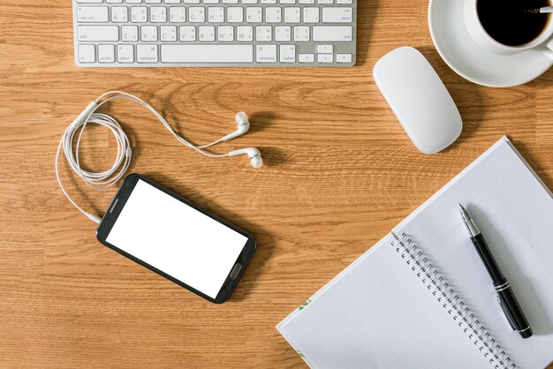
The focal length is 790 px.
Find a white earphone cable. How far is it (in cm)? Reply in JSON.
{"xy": [122, 146], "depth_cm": 82.7}
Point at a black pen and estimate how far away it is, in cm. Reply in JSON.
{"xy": [497, 280], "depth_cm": 81.8}
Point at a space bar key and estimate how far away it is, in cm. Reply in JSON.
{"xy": [207, 53], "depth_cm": 81.5}
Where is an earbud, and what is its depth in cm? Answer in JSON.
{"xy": [251, 155], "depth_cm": 81.3}
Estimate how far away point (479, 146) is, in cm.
83.5
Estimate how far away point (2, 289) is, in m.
0.84
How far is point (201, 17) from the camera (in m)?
0.81
